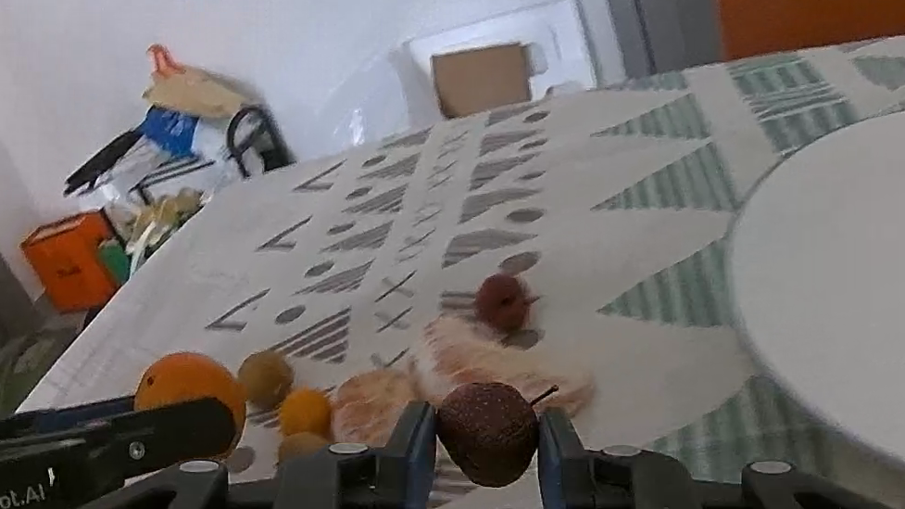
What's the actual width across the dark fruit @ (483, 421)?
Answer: 1.8 centimeters
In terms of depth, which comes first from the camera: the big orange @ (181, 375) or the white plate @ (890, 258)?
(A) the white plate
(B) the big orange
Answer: B
